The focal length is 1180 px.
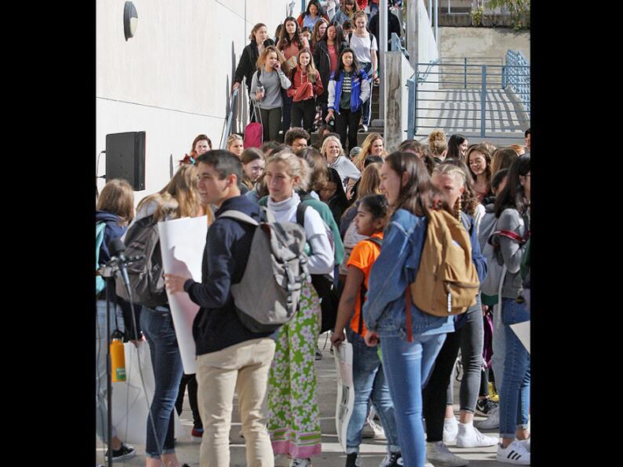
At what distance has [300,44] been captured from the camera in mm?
15196

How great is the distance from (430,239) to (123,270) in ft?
5.19

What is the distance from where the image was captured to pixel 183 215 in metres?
6.56

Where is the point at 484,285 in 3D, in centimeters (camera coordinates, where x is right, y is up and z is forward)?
(106, -32, 725)

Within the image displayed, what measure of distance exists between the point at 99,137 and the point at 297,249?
520 centimetres

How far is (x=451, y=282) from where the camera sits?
615 cm

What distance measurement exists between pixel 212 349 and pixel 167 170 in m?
7.90

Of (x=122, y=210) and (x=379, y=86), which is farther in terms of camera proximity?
(x=379, y=86)

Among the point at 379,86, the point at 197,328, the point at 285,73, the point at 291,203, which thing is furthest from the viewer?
the point at 379,86

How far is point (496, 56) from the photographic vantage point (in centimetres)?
4029

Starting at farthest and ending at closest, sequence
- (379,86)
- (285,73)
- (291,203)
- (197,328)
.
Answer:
1. (379,86)
2. (285,73)
3. (291,203)
4. (197,328)

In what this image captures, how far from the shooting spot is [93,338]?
5129 millimetres

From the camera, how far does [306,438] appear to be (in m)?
6.95

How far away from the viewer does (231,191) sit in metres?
5.92

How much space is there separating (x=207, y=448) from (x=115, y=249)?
110 cm

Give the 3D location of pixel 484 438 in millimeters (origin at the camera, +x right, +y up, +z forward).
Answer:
(1173, -1389, 8041)

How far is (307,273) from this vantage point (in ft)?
21.1

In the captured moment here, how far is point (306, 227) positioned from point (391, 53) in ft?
34.7

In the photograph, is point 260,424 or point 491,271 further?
point 491,271

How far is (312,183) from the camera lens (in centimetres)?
825

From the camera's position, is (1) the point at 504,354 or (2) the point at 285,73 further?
(2) the point at 285,73

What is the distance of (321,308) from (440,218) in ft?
7.18

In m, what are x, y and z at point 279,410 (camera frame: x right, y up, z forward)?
(-0.19, -1.05, 7.03)
